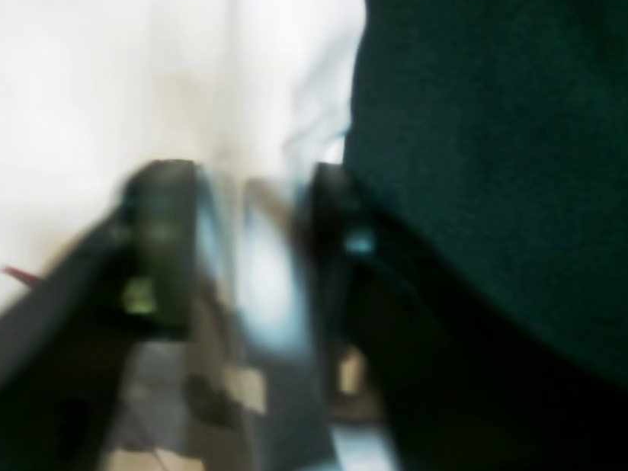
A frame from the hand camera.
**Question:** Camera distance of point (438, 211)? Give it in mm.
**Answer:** 120 mm

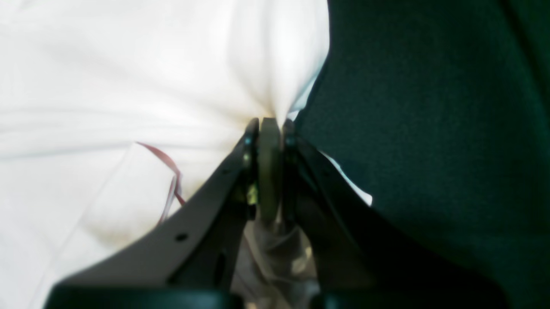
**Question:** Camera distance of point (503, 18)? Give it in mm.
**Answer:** 111 mm

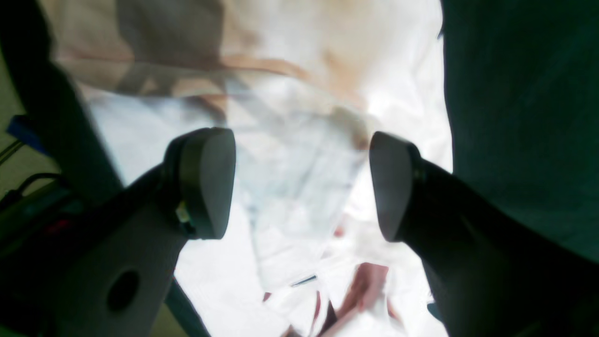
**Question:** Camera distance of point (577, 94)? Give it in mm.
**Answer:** 158 mm

